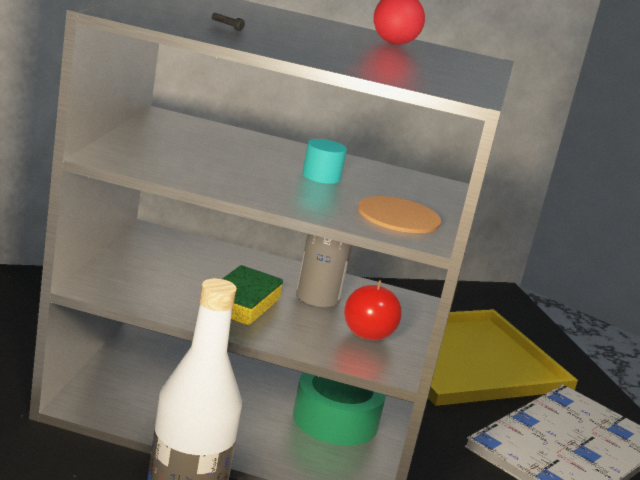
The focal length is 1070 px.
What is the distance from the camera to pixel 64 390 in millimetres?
1271

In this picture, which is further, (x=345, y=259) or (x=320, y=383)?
(x=320, y=383)

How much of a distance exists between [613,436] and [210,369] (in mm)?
678

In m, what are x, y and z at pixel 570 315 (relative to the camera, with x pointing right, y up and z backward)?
(0.817, -0.246, -3.487)

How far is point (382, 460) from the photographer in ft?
4.13

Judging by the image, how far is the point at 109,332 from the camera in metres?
1.40

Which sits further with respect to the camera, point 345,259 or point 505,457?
point 505,457

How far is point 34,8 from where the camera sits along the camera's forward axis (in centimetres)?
143.1

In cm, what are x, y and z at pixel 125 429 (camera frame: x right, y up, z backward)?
(-22.2, -21.6, -122.0)

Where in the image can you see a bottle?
(200, 399)

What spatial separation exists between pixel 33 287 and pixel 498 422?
2.210 feet

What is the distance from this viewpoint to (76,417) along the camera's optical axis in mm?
1224

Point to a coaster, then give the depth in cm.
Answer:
(399, 214), 112.5 cm

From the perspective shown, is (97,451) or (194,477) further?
(97,451)

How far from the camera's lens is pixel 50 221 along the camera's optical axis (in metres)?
1.13

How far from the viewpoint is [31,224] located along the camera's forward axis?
5.107 ft

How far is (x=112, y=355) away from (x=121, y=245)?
0.505 ft

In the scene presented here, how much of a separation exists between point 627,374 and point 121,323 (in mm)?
2109

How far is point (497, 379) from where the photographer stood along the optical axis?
151.4 centimetres
